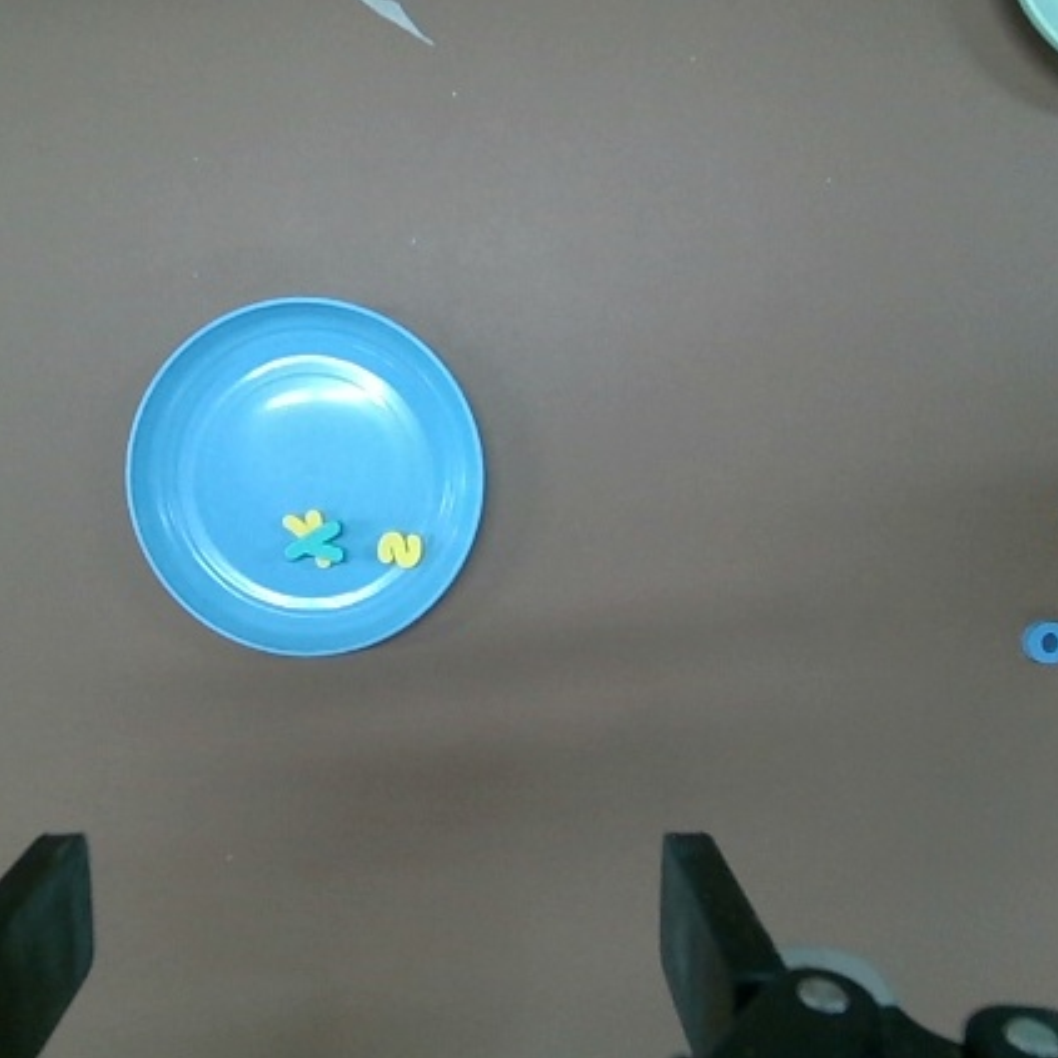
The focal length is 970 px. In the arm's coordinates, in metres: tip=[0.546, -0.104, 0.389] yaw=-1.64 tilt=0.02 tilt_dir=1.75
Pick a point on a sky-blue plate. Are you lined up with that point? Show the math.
Sky-blue plate: pixel (233, 403)
Spot straight below the gripper: (439, 535)
Gap right in the image ≈ -0.114 m
Gap up in the image ≈ 0.075 m
Image right, in the arm's axes = (cos(yaw), sin(yaw)) = (cos(-1.64), sin(-1.64)) = (-0.069, -0.998)
Image up, in the arm's axes = (-sin(yaw), cos(yaw)) = (0.998, -0.069)
Move = gap right · image right + gap up · image up = -0.114 · (-0.069, -0.998) + 0.075 · (0.998, -0.069) = (0.083, 0.109) m
Target = tip + move = (0.546, -0.104) + (0.083, 0.109) = (0.629, 0.005) m
Length of the move = √(0.083² + 0.109²) = 0.137 m
Lined up (within 0.02 m)? 0.137 ≥ 0.02, so no
